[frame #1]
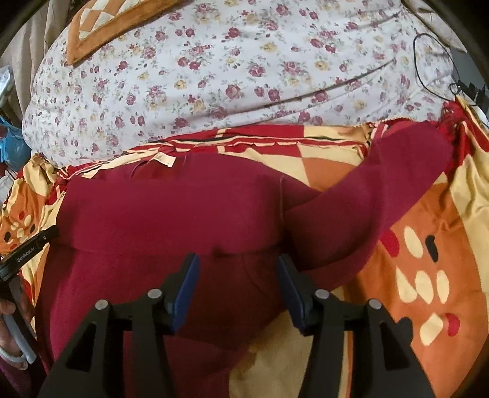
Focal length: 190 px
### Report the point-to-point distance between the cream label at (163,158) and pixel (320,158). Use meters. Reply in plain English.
The 3D distance between the cream label at (163,158) and pixel (320,158) comes to 0.24 m.

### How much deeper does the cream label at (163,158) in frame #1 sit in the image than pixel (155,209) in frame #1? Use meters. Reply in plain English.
Relative to the camera, the cream label at (163,158) in frame #1 is deeper than pixel (155,209) in frame #1 by 0.09 m.

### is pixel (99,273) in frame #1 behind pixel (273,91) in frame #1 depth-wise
no

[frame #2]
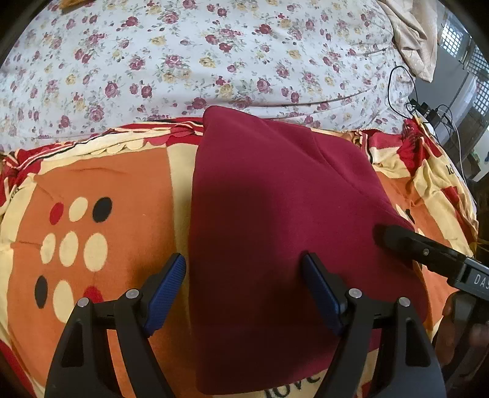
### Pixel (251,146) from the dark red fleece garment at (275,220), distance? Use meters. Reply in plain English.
Straight-line distance, pixel (251,146) to the dark red fleece garment at (275,220): 0.07 m.

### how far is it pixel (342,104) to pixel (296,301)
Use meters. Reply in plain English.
Pixel (342,104) and pixel (296,301) are 0.43 m apart.

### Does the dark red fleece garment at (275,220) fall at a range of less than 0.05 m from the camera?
no

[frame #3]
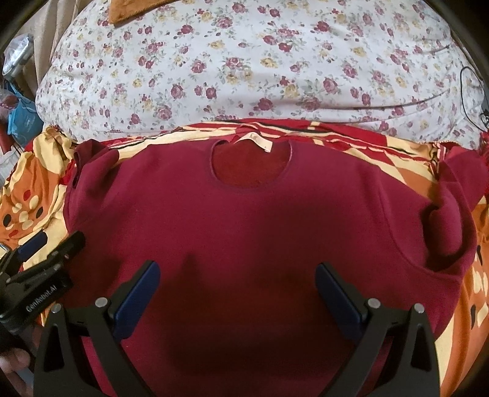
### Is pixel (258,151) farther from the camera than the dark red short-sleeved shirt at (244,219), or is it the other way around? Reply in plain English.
Of pixel (258,151) and the dark red short-sleeved shirt at (244,219), the camera is farther from pixel (258,151).

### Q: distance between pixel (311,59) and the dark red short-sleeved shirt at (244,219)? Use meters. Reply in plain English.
Going straight from pixel (311,59) to the dark red short-sleeved shirt at (244,219) covers 0.29 m.

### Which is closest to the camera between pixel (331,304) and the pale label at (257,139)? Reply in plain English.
The nearer to the camera, of pixel (331,304) and the pale label at (257,139), is pixel (331,304).

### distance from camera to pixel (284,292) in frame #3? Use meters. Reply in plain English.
The camera's distance to pixel (284,292) in frame #3 comes out to 0.12 m.

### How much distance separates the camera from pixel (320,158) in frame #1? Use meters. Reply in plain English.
From the lens, pixel (320,158) in frame #1 is about 0.24 m away.

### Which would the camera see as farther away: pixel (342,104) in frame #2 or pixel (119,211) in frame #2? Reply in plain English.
Of pixel (342,104) in frame #2 and pixel (119,211) in frame #2, the camera is farther from pixel (342,104) in frame #2.

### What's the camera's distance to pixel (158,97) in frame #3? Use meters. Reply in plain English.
Pixel (158,97) in frame #3 has a depth from the camera of 0.29 m.

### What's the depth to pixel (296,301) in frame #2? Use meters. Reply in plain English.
The picture puts pixel (296,301) in frame #2 at a depth of 0.10 m.

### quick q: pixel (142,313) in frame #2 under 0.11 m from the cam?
yes

